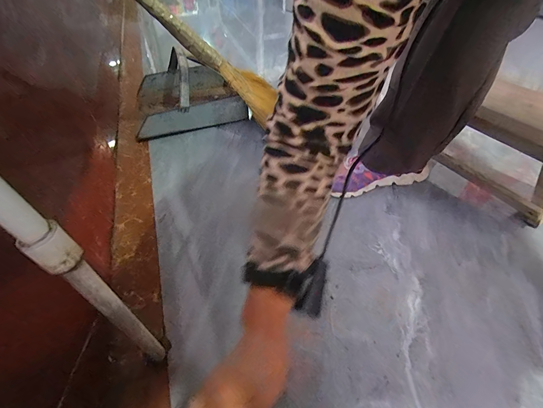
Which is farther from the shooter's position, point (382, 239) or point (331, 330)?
point (382, 239)

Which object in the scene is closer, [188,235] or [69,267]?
[69,267]

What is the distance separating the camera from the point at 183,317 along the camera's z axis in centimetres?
45.8

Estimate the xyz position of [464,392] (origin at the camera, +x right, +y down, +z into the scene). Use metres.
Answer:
(0.248, 0.243, 0.373)

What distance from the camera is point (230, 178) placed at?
2.278 ft

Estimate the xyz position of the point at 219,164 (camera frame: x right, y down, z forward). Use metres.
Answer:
(-0.134, -0.100, 0.739)

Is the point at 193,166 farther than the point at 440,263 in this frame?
Yes

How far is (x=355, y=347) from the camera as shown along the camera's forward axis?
416mm

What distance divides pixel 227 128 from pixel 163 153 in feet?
0.641

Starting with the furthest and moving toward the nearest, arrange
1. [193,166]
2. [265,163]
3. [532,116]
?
[193,166], [532,116], [265,163]

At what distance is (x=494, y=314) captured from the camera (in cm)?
43.8

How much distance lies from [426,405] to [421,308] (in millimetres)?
132

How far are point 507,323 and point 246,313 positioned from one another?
0.396m

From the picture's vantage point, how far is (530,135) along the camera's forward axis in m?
0.509

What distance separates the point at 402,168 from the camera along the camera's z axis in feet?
1.954

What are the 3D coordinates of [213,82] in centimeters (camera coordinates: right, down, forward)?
(-20.9, -43.2, 103.4)

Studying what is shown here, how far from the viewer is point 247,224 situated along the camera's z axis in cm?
57.8

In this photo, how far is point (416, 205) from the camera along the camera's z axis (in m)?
0.612

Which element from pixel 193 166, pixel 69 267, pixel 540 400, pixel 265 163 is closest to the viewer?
pixel 69 267

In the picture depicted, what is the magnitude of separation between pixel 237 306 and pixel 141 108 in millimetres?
739

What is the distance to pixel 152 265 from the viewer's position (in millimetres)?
526

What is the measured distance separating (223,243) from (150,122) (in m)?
0.424

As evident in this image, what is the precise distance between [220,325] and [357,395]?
0.211 metres
